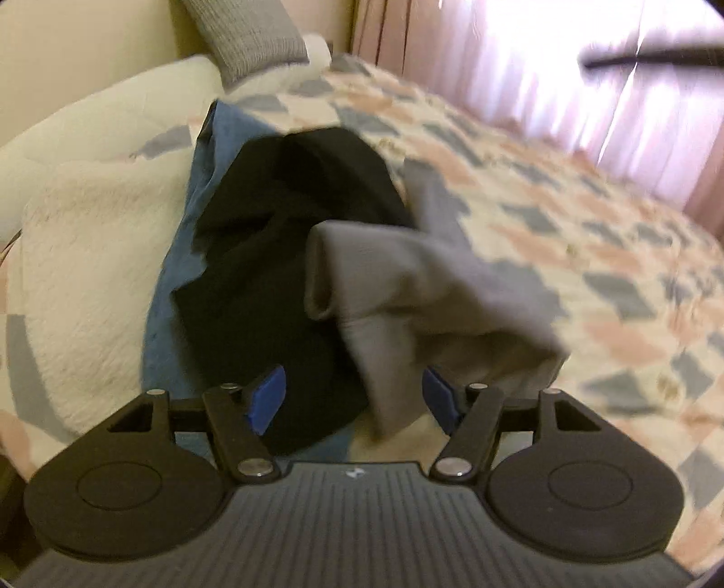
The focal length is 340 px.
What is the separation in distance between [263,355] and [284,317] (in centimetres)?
3.4

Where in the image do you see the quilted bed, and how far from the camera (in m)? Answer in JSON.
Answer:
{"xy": [565, 234], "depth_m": 0.655}

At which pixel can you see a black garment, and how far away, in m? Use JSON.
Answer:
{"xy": [290, 234], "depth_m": 0.314}

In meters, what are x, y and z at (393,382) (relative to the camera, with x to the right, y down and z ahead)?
(0.026, 0.066, 0.234)

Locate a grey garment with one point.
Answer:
(407, 290)

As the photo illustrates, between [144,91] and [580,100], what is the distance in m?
1.816

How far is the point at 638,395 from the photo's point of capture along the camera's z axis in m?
0.386

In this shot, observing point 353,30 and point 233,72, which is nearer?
point 233,72

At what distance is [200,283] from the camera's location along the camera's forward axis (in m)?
0.256

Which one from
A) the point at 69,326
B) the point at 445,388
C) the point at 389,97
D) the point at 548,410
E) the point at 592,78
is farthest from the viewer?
the point at 592,78

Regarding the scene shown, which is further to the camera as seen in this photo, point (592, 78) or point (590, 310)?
point (592, 78)

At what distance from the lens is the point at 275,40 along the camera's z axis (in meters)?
0.762

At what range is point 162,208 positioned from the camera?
1.174 ft

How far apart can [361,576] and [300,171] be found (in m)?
0.369

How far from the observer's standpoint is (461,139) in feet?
2.687

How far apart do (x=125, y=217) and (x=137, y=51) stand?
60.7 centimetres

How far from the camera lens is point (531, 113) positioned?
142.4 cm

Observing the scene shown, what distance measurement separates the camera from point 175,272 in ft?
0.970

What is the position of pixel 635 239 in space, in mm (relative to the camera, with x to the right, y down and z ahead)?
(787, -143, 712)

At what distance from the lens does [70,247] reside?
274 millimetres
